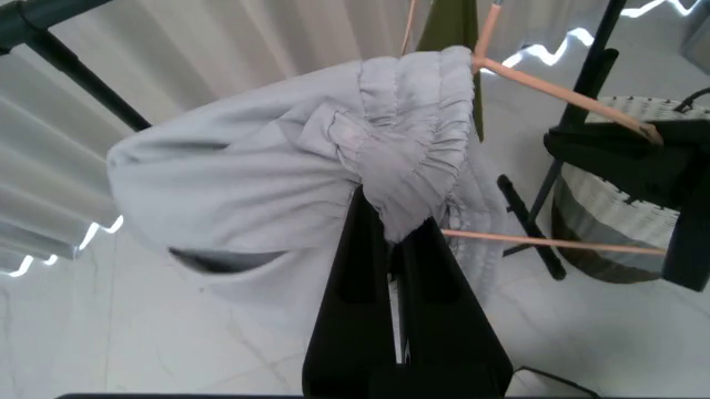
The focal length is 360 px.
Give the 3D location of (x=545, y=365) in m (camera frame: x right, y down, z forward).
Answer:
(0.574, 0.494, 1.069)

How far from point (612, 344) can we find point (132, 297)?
5.809ft

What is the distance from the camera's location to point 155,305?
4.864 feet

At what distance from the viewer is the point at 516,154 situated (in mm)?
1391

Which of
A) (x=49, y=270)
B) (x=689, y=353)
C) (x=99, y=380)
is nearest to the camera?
(x=689, y=353)

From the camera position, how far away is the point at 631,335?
105.7 cm

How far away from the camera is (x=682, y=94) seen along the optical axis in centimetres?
136.6

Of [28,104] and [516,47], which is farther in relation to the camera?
[516,47]

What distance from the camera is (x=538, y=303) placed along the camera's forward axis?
1157mm

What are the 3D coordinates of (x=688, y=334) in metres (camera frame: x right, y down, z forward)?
(0.962, 0.386, 1.030)

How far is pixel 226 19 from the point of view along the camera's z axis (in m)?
1.07

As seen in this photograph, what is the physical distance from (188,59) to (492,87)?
1206 millimetres

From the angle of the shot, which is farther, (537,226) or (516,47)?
(516,47)

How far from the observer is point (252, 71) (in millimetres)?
1250

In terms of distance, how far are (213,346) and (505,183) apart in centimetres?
123.4

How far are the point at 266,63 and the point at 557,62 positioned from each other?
1.23m

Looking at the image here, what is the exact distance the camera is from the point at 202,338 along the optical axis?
53.79 inches

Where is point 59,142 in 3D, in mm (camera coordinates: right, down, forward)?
(-1025, -201, 1247)

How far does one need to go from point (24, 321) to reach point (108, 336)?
0.48 metres

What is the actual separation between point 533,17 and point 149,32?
1.34 m

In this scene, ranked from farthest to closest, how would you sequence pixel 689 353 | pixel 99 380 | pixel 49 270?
pixel 49 270
pixel 99 380
pixel 689 353

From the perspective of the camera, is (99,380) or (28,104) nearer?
(28,104)

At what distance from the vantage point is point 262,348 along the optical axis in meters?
1.29
